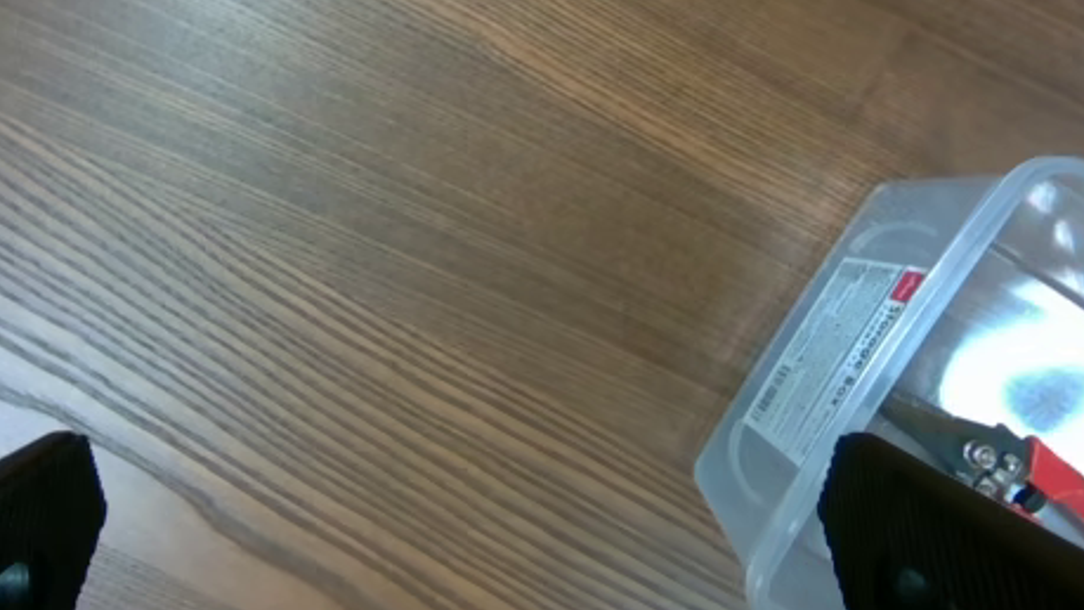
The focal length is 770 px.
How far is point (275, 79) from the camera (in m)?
0.333
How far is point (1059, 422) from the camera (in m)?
0.348
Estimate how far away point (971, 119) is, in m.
0.340
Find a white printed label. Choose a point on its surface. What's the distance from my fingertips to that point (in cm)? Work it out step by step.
Where the fingertips would meet: at (461, 470), depth ≈ 9.5 cm
White printed label: at (870, 289), depth ≈ 28.4 cm
Forward = object depth − fingertip depth = 28.4 − 9.5 = 18.9 cm
Right of the fingertips ≈ 15.0 cm
Down from the fingertips ≈ 0.0 cm
Straight-line distance = √(forward² + right² + down²) = √(18.9² + 15.0² + 0.0²) = 24.1 cm
